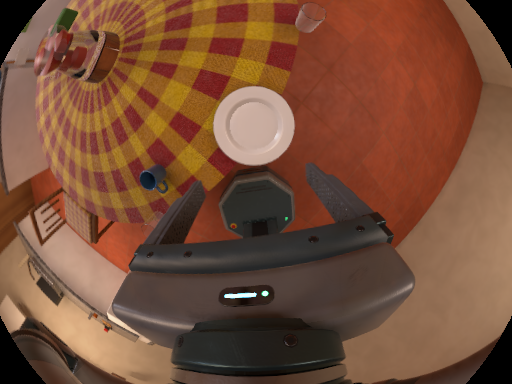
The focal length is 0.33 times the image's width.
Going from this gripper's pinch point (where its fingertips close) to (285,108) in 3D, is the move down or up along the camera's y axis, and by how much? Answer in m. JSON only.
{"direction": "up", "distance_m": 0.228}

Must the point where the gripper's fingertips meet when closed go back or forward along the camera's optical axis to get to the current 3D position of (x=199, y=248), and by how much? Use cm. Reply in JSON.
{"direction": "back", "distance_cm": 13.1}

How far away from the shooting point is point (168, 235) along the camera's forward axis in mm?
114

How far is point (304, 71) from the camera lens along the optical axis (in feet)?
3.371

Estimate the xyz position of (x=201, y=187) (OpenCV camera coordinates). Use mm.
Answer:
(-66, -5, 201)

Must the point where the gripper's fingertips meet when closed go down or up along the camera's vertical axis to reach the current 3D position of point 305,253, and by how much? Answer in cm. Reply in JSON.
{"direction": "down", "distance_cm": 3.9}

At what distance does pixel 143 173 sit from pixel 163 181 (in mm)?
81

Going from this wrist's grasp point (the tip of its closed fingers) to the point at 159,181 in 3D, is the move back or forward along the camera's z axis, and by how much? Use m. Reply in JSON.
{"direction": "forward", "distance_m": 0.289}

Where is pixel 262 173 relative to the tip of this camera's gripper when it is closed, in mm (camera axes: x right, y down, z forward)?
(47, -112, 955)

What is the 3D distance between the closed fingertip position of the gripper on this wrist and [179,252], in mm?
144

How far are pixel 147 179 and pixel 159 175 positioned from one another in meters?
0.065

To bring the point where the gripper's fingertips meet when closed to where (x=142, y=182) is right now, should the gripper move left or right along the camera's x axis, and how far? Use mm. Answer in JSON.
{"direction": "left", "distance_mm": 374}

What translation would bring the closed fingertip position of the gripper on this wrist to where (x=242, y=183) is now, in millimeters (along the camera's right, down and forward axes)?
(-87, -42, 926)

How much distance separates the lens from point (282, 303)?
45 mm

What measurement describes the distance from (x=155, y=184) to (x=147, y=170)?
2.97 inches

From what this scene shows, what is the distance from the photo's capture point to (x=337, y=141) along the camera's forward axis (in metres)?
1.264

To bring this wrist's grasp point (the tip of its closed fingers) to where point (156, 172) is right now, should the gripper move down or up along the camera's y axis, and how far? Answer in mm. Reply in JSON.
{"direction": "up", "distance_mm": 48}

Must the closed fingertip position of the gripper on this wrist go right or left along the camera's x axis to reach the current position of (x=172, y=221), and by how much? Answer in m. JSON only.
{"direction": "left", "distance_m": 0.065}

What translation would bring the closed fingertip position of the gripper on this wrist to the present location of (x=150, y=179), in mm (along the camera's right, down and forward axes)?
(-370, -30, 318)

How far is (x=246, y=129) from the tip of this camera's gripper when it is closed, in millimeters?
332
